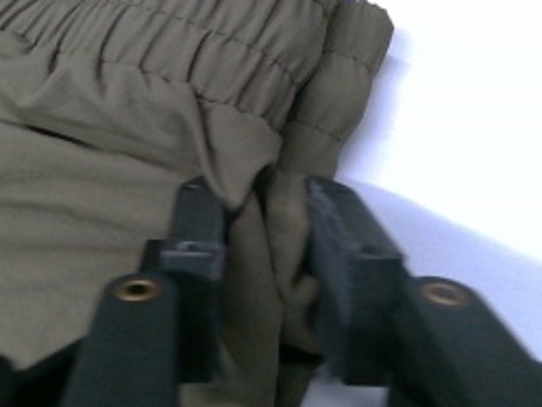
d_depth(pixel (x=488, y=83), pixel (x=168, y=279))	6.8 centimetres
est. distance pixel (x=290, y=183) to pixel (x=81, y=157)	5.2 centimetres
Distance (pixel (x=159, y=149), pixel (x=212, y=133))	1.7 centimetres
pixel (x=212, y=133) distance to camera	10.0 centimetres
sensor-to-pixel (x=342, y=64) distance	11.6 centimetres
